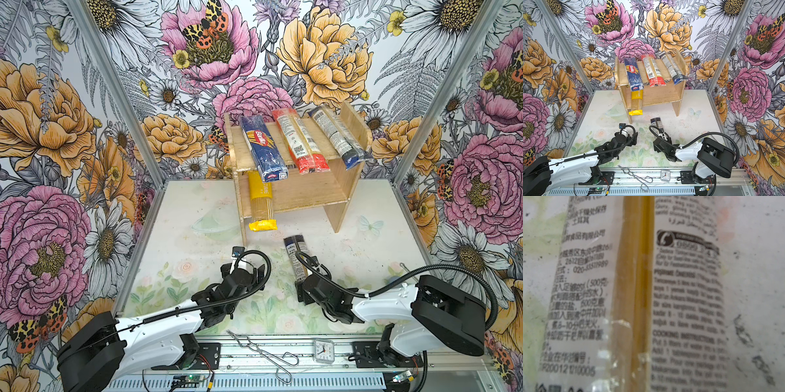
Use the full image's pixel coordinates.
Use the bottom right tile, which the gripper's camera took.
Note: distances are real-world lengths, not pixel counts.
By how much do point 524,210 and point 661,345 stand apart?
0.119 metres

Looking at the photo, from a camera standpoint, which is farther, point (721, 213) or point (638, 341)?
point (721, 213)

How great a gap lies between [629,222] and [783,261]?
88 millimetres

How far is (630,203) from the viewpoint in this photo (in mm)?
95

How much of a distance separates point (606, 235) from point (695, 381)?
0.208 feet

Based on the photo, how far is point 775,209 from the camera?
5.51 inches

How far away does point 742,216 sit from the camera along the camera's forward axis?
0.137 m

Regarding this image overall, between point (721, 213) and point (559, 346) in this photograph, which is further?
point (721, 213)

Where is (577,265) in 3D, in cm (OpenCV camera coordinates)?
(-3.4, -1.2, 9.1)

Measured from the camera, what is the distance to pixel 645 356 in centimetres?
7.5

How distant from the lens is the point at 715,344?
83 mm

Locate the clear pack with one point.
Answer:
(631, 246)

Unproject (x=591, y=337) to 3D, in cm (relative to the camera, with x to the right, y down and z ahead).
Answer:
(-2.4, 1.5, 7.9)

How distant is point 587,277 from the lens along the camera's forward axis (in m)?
0.088

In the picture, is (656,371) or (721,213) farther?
(721,213)

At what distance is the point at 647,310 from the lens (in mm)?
79

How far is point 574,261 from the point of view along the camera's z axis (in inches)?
3.64

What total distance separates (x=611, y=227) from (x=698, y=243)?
0.123ft
